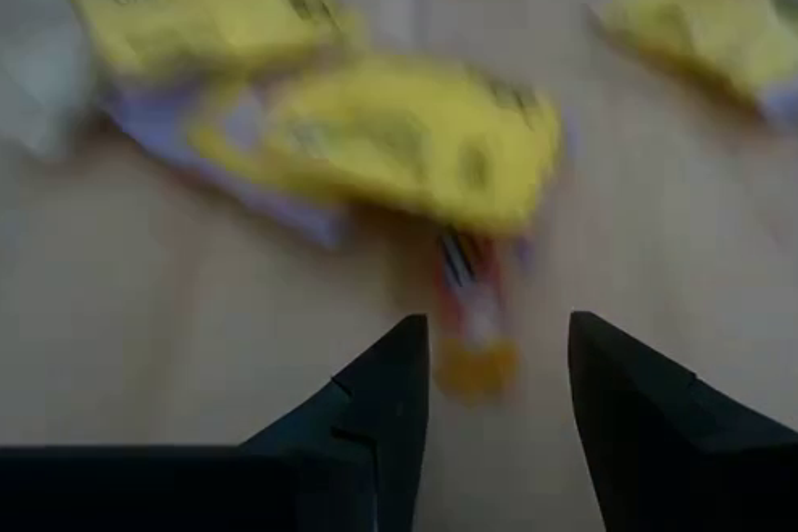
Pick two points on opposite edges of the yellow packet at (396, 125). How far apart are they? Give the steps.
Real span: about 7.0 cm
Edges: (284, 91), (551, 173)
Apparent span = sqrt((551 - 284)^2 + (173 - 91)^2) = 279 px
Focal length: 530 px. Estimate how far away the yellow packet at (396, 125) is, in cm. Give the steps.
Depth = focal length * real span / apparent span = 530 * 7.0 / 279 = 13.3 cm
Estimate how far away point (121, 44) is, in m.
0.140
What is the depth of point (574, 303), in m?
0.128
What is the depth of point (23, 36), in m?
0.172
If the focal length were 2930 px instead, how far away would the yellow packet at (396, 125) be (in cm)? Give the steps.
Depth = focal length * real span / apparent span = 2930 * 7.0 / 279 = 73.5 cm
